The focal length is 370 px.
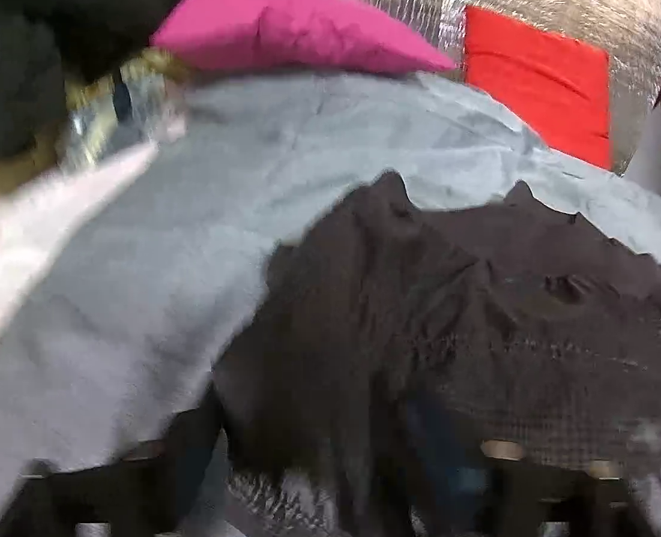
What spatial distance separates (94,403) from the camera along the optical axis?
0.562 feet

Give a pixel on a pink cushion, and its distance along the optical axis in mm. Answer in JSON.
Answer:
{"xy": [284, 21], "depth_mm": 367}

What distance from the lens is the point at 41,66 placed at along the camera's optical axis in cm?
26.1

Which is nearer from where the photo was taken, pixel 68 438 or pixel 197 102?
pixel 68 438

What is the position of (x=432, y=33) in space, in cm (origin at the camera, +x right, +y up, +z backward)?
(26.6, 60.8, -78.4)

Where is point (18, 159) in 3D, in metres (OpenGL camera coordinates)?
(-0.391, 0.144, -0.325)

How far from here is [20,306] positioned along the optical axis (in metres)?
0.22

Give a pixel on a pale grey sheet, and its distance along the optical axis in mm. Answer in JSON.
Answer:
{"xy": [153, 244], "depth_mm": 278}

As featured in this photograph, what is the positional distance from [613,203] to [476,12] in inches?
23.41

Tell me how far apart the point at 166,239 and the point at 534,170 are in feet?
1.55

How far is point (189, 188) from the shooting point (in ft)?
1.16

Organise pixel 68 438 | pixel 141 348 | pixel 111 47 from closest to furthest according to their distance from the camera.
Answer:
1. pixel 68 438
2. pixel 141 348
3. pixel 111 47

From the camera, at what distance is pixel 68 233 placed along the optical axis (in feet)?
0.96

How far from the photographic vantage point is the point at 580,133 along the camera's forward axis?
638 mm

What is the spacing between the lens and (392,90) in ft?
1.58

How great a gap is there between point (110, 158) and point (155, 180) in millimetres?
97

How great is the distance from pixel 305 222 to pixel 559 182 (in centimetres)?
38.5

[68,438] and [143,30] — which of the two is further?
[143,30]

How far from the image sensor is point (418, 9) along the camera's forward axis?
74.9 cm

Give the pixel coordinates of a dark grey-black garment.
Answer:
(501, 328)
